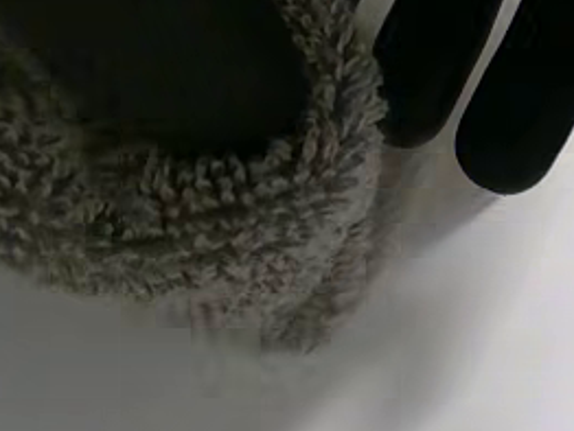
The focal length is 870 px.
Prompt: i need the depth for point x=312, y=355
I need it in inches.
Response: 7.0

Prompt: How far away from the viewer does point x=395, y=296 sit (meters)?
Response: 0.198

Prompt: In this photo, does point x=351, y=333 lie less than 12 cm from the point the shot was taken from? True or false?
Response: false

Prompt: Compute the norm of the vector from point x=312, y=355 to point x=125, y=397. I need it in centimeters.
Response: 4.1

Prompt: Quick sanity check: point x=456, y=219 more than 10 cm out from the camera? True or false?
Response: true

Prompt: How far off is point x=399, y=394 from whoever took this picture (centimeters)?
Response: 18.4

